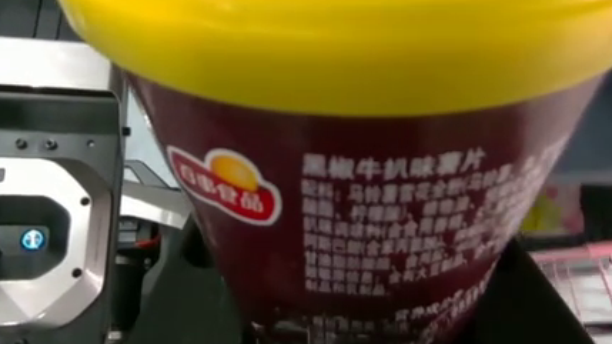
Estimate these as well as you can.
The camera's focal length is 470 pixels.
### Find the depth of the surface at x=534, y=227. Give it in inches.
Maybe 23.9 inches.

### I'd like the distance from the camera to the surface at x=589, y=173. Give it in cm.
The surface at x=589, y=173 sits about 33.4 centimetres away.

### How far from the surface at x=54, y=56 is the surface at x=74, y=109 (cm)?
The distance is about 5.3 centimetres.

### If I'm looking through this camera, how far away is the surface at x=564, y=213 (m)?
Close to 0.577 metres.

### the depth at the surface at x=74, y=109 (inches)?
Approximately 16.8 inches.

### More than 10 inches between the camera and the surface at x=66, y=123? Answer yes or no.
Yes

